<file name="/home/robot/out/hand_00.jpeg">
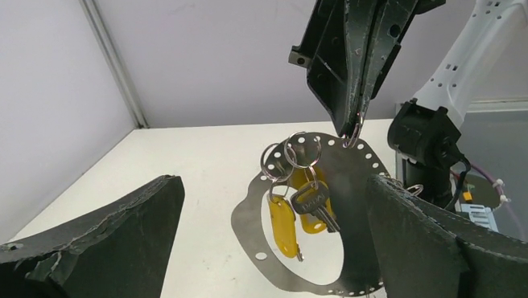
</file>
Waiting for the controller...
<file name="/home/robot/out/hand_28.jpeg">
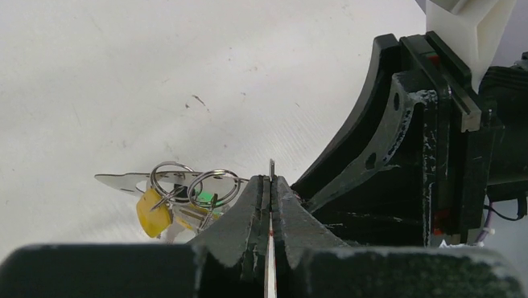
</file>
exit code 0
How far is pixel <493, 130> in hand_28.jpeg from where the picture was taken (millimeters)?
137
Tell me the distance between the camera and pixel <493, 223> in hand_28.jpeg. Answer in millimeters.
539
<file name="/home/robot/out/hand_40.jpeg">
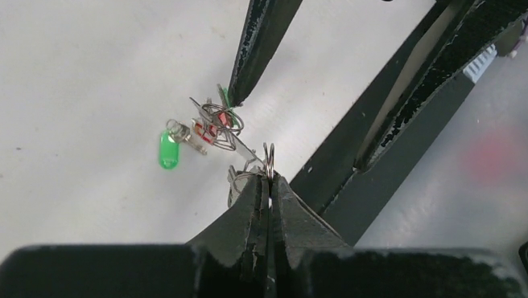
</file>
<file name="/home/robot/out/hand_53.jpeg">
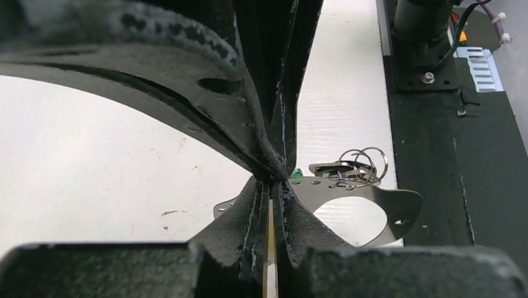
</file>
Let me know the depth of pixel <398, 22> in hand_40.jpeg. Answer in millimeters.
485
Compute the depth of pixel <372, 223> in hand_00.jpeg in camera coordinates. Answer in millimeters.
138
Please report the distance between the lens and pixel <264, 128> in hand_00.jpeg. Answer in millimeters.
823
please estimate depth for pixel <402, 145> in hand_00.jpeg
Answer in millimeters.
481
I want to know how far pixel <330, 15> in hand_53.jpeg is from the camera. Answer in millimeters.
475
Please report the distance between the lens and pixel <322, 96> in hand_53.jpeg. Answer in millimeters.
408
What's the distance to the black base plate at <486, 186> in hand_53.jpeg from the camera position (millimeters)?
326
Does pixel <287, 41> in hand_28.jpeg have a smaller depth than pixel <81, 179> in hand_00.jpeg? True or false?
true
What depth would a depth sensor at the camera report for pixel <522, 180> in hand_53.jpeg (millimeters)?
323
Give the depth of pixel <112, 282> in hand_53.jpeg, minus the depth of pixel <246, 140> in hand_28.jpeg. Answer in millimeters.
-377
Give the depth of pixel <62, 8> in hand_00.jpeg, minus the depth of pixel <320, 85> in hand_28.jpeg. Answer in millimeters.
314
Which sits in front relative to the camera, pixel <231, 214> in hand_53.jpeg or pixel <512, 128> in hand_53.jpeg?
pixel <231, 214> in hand_53.jpeg
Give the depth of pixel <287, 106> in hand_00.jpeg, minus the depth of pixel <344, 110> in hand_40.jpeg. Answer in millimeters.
399
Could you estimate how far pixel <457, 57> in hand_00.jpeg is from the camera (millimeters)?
467
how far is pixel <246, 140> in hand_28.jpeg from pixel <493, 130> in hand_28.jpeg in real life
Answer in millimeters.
295
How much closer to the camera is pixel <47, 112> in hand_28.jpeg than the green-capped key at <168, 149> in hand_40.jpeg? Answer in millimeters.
97
